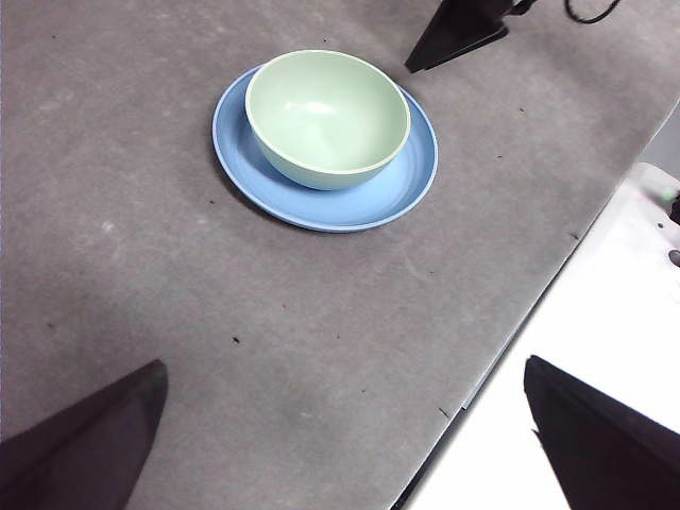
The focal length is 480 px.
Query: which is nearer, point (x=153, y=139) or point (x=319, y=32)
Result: Point (x=153, y=139).
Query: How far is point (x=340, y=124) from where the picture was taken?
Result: 0.463 m.
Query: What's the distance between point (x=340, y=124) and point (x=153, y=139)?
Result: 0.169 m.
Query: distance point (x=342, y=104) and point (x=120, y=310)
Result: 0.270 m.
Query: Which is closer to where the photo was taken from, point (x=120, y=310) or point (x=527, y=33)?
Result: Point (x=120, y=310).
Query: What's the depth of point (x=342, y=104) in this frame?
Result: 0.464 m.
